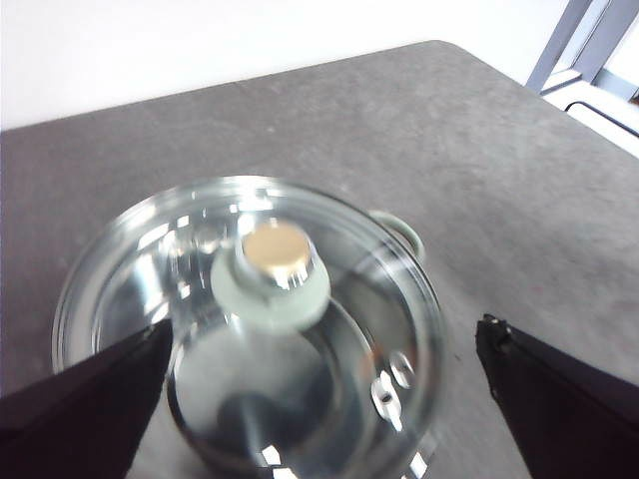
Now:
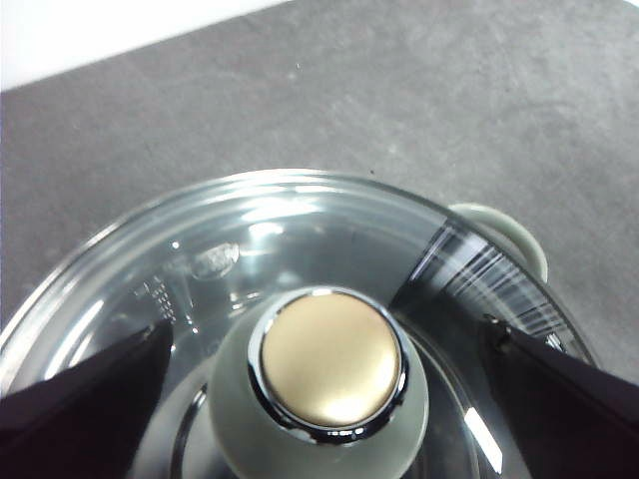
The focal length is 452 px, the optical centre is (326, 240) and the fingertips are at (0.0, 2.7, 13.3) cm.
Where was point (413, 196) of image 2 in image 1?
[344, 202]
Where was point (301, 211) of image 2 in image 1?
[269, 207]
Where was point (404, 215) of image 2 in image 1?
[337, 214]
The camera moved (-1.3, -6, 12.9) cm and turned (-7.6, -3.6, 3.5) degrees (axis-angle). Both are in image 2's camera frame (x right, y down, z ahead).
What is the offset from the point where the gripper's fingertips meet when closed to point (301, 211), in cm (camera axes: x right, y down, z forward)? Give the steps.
Match in image 1: (269, 207)
Lens distortion: small
Without the rotation = (269, 207) rotated by (7.6, 3.6, -3.5) degrees = (293, 149)
Disparity in y = 149 - 211 = -62 px
Pixels from centre = 149 - 240 = -91 px
Depth = (focal length * move down - pixels from centre * move ahead) / disparity = (452 * (-6) - (-91) * 12.9) / (-62) = (-2712 - (-1173.9)) / (-62) = -1538.1 / (-62) = 24.8 cm
Right of the camera = (x - centre x) * depth / focal length = (301 - 326) * 24.8 / 452 = -1.4 cm
Down from the camera = (y - centre y) * depth / focal length = (211 - 240) * 24.8 / 452 = -1.6 cm
From the fingertips = (right, down, depth) - fingertips = (-1.4, -1.6, 24.8) - (0.0, 2.7, 13.3) = (-1.4, -4.3, 11.5) cm
Between the fingers? no
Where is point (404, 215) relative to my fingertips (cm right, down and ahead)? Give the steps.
Match in image 1: (337, 214)
Lens distortion: small
Without the rotation = (337, 214) rotated by (7.6, 3.6, -3.5) degrees = (362, 151)
Disparity in y = 151 - 215 = -64 px
Pixels from centre = 151 - 240 = -89 px
Depth = (focal length * move down - pixels from centre * move ahead) / disparity = (452 * (-6) - (-89) * 12.9) / (-64) = (-2712 - (-1148.1)) / (-64) = -1563.9 / (-64) = 24.4 cm
Right of the camera = (x - centre x) * depth / focal length = (404 - 326) * 24.4 / 452 = 4.2 cm
Down from the camera = (y - centre y) * depth / focal length = (215 - 240) * 24.4 / 452 = -1.3 cm
From the fingertips = (right, down, depth) - fingertips = (4.2, -1.3, 24.4) - (0.0, 2.7, 13.3) = (4.2, -4.0, 11.1) cm
Between the fingers? no
